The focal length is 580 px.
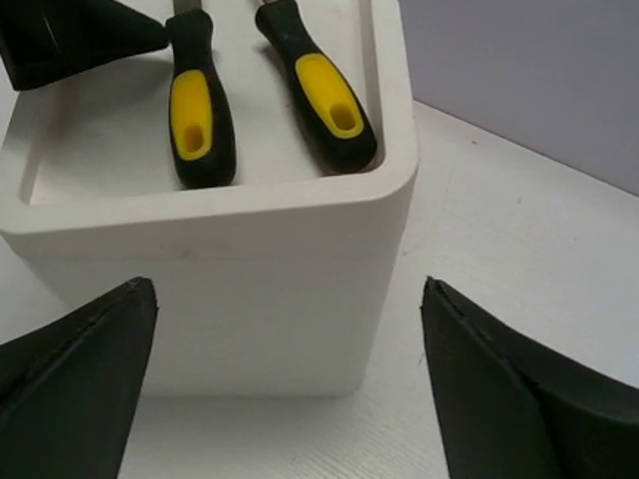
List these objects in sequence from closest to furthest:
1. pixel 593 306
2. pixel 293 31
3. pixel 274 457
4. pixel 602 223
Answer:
pixel 293 31 → pixel 274 457 → pixel 593 306 → pixel 602 223

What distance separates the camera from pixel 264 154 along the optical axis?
286mm

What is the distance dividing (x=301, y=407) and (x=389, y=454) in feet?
0.25

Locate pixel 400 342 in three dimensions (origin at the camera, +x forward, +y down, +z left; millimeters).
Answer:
(490, 86, -68)

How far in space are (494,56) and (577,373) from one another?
1.658ft

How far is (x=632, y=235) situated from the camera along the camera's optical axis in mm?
549

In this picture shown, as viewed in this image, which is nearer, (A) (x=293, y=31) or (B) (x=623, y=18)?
(A) (x=293, y=31)

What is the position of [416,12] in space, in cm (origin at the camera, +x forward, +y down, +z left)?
(54.9, -21.7, -9.3)

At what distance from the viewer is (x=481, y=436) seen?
104 mm

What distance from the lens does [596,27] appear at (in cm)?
46.9

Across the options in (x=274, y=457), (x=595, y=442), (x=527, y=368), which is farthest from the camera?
(x=274, y=457)

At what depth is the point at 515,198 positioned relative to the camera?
569 millimetres

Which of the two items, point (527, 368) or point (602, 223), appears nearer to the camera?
point (527, 368)

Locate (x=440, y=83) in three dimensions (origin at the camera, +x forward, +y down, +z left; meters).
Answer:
(0.600, -0.162, -0.125)

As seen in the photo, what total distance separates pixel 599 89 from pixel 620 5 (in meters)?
0.08

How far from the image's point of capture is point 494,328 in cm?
11.1

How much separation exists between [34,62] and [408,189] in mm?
186

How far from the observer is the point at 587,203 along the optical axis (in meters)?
0.57

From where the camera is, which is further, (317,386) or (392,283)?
(392,283)

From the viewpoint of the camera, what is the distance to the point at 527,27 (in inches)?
19.74

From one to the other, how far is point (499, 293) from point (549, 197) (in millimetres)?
124

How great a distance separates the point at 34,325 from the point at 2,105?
0.28m

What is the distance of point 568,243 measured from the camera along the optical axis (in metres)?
0.54
